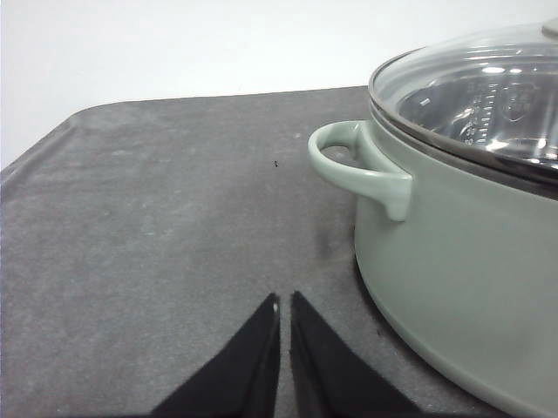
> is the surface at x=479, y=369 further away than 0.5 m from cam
No
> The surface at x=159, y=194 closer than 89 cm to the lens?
Yes
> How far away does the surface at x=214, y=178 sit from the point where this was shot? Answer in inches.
18.1 in, roughly.
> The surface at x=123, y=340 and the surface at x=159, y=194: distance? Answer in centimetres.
Just about 19.9 cm.
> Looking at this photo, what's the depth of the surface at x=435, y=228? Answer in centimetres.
Somewhere near 17.5 cm.
